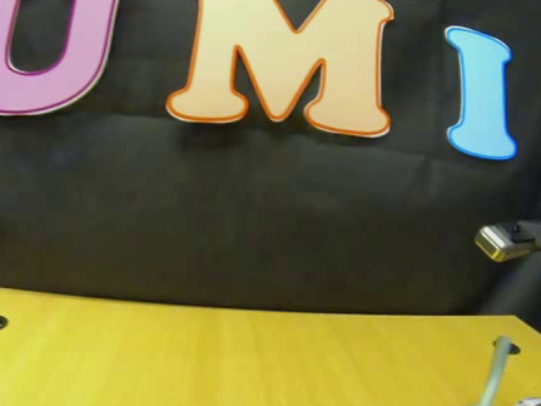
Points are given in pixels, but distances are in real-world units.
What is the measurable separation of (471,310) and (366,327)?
30.1 cm

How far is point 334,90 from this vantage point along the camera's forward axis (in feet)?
2.030

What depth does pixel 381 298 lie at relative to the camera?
2.314 ft

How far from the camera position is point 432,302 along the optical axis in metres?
0.737

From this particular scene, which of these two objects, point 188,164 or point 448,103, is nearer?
point 188,164

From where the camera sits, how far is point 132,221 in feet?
1.921

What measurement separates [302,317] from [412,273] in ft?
0.758

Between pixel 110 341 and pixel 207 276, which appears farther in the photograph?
pixel 207 276

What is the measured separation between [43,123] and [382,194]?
0.555 metres

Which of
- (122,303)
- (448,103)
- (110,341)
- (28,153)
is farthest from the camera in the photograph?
(448,103)

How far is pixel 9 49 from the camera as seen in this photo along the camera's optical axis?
18.60 inches

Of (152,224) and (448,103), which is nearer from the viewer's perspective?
(152,224)

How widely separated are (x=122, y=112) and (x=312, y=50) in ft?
1.013

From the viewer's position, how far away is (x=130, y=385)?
14.64 inches

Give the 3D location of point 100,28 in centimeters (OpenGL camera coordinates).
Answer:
(-23.8, 30.3, -50.3)

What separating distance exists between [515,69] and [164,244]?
0.786 m

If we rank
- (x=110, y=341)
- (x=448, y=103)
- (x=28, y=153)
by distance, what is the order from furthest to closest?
(x=448, y=103) > (x=28, y=153) > (x=110, y=341)

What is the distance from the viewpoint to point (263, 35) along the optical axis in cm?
57.4

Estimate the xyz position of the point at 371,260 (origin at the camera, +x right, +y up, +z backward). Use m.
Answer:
(0.178, -0.109, -0.682)

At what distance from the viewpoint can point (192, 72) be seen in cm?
55.9

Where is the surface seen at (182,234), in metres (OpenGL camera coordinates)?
(-0.137, -0.055, -0.610)

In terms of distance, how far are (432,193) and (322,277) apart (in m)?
0.264

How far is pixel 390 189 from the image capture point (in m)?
0.668
